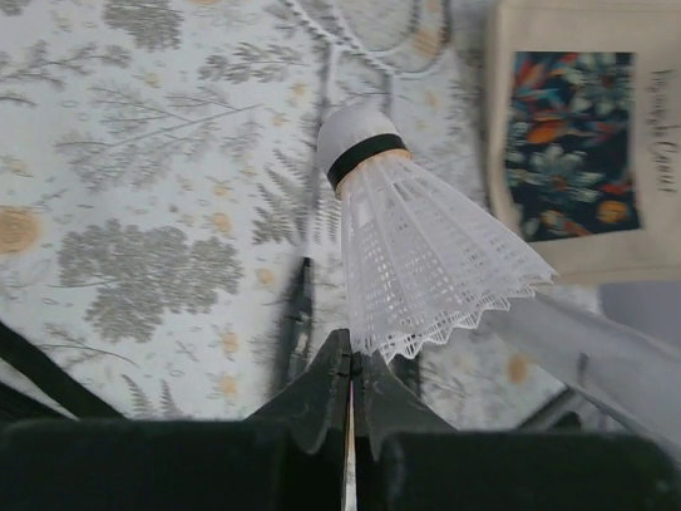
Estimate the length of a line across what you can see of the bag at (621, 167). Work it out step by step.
Physical span ≈ 30.4 cm
Endpoints: (621, 0), (621, 280)
Span in pixels = 280 - 0 = 280 px
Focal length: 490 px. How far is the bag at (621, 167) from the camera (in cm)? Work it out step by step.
Depth = focal length * physical span / span in pixels = 490 * 30.4 / 280 = 53.2 cm
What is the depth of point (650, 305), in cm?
73.9
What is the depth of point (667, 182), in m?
0.477
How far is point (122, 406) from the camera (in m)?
0.342
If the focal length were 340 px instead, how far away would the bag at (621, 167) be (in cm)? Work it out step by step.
Depth = focal length * physical span / span in pixels = 340 * 30.4 / 280 = 36.9 cm
